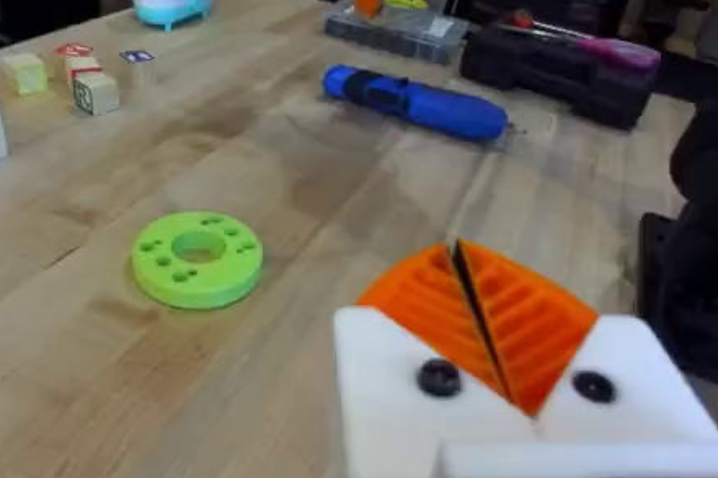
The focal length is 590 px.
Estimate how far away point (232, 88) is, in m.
0.674
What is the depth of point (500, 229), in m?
0.514
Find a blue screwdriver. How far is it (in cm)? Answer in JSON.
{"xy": [462, 115], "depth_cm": 62.2}
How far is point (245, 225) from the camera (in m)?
0.436
